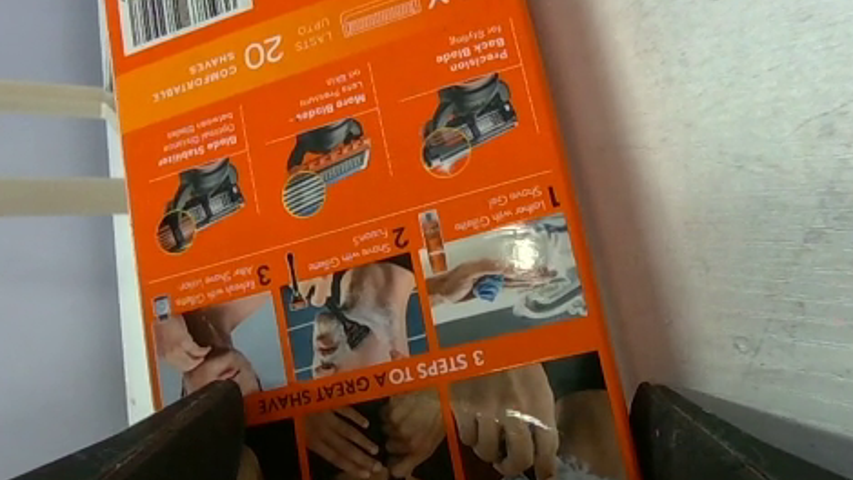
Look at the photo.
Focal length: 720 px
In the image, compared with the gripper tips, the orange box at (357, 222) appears higher.
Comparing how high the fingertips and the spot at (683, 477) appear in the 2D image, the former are higher.
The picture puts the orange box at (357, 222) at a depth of 15 centimetres.
